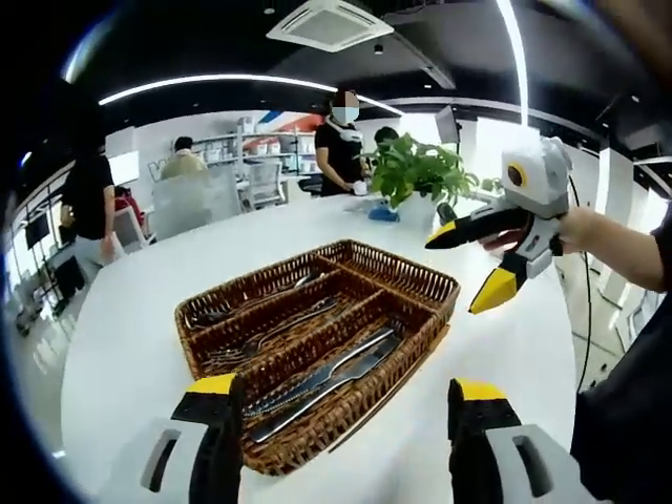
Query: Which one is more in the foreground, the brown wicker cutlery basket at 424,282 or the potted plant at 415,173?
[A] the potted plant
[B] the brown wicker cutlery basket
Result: [B]
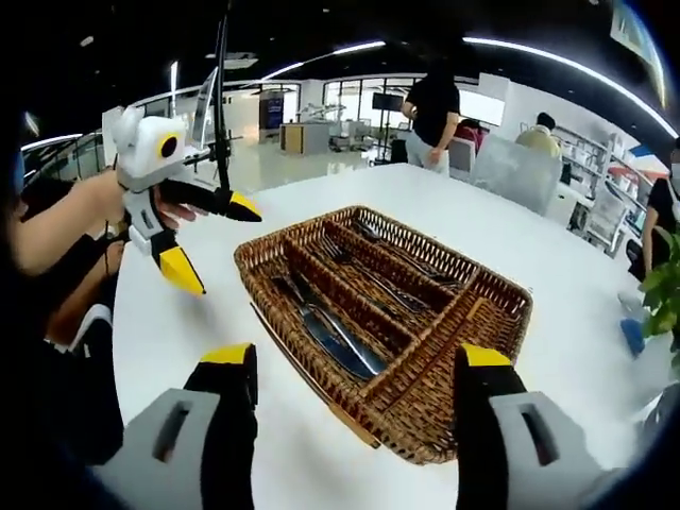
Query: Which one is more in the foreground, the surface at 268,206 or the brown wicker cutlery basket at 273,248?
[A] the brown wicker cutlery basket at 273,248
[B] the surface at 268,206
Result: [A]
